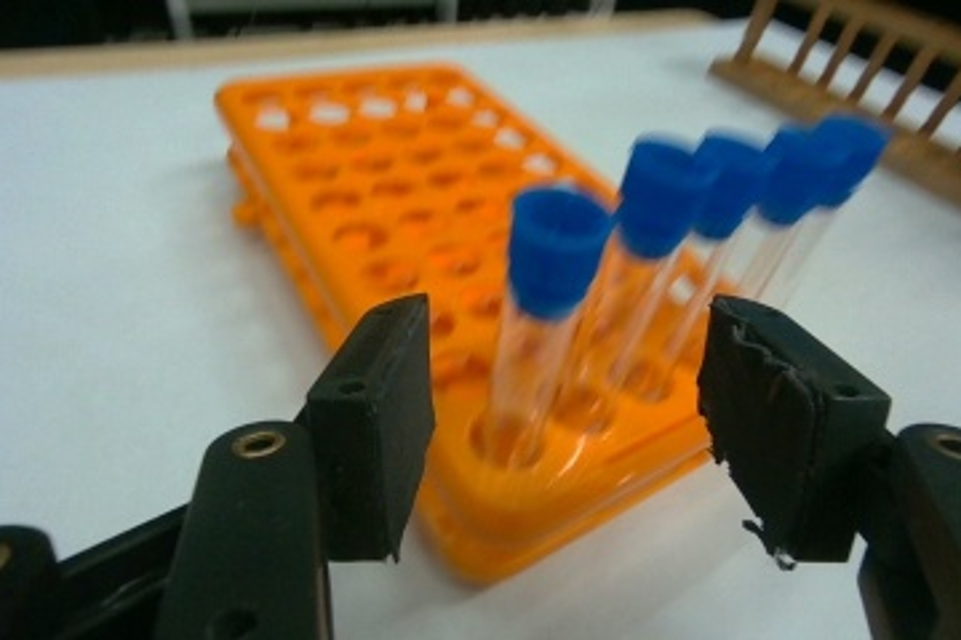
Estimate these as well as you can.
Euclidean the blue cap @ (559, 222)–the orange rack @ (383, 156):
6 inches
